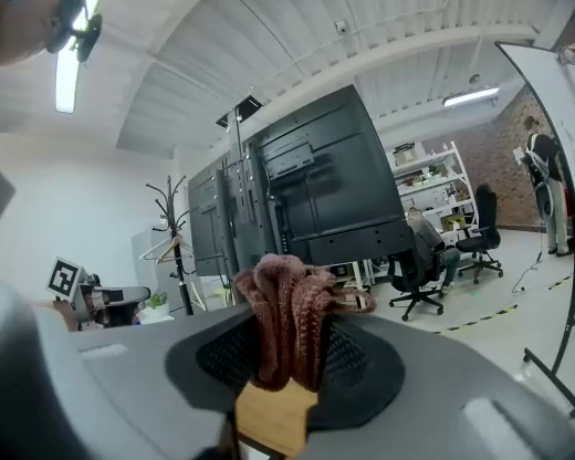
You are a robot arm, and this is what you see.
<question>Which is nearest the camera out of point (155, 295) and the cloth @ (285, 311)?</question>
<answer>The cloth @ (285, 311).</answer>
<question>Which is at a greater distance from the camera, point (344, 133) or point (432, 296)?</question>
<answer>Point (432, 296).</answer>
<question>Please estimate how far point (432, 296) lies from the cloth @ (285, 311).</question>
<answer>Around 2.31 m.</answer>
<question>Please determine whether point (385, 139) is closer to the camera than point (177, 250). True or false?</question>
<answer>False.</answer>
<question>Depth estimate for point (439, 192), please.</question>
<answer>Around 2.20 m.</answer>
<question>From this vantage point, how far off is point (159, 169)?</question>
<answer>Around 2.31 m.</answer>
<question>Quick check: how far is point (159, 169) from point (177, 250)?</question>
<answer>Around 2.20 m.</answer>
